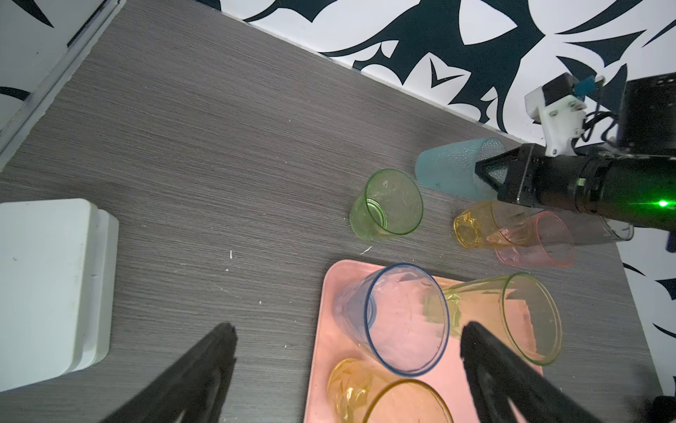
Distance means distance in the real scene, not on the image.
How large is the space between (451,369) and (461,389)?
2.7cm

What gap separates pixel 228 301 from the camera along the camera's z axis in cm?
28.3

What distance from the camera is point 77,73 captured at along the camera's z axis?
0.307 m

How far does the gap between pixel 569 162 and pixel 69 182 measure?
557mm

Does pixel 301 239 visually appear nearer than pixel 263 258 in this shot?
No

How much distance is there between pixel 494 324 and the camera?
0.249m

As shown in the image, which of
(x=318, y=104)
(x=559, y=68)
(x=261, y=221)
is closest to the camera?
(x=261, y=221)

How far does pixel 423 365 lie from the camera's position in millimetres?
198

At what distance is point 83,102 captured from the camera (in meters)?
0.299

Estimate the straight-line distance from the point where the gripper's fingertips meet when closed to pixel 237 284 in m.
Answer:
0.244

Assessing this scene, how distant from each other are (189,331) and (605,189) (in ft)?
1.467

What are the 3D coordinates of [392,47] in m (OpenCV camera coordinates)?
(0.090, -0.286, 0.469)

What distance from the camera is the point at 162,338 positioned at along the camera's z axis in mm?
253

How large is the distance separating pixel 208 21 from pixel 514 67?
58.2cm

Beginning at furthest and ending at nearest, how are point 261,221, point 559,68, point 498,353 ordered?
1. point 559,68
2. point 261,221
3. point 498,353

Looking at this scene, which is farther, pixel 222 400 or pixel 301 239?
pixel 301 239

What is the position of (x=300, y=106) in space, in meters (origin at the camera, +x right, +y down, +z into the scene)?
(-0.080, -0.153, 0.407)

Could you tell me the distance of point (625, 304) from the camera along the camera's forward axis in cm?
52.9

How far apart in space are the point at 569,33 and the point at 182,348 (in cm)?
73.1

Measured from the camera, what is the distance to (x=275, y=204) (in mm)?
340

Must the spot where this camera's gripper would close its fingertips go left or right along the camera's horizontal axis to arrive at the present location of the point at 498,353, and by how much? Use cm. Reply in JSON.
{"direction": "right", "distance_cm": 4.6}

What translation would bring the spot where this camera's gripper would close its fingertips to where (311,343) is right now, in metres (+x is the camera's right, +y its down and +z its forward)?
(-0.044, 0.117, 0.205)

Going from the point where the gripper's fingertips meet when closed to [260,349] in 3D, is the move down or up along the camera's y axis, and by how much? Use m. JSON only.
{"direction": "down", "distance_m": 0.112}

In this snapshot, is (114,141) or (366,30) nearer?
(114,141)

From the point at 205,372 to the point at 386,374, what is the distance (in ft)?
0.563

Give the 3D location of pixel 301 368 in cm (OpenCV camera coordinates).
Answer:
(-5.5, 18.9, 28.6)

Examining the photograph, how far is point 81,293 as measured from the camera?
205 millimetres
